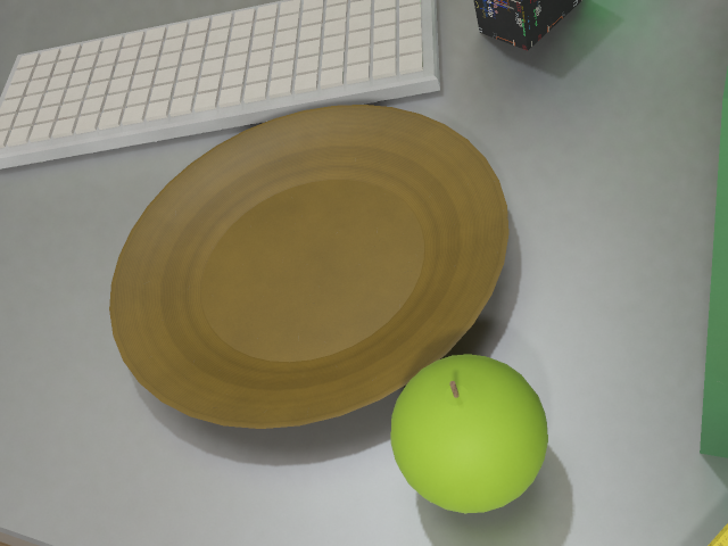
Pick the nearer of the plate @ (308, 266) and the keyboard @ (215, 75). Answer in a sentence.
Answer:
In this photo, of the plate @ (308, 266) and the keyboard @ (215, 75), the one closer to the camera is the plate.
What's the camera's distance to pixel (199, 263)? I need it in centimeters. Roughly is fine. Answer in a sentence.
Answer:
In this image, the depth of pixel (199, 263) is roughly 58 cm.
Can you tell how far pixel (297, 87) is from the camera? I need it in centimeters. Roughly is fine. Tell me briefly.
Answer:
Along the camera's viewing axis, pixel (297, 87) is 65 cm out.
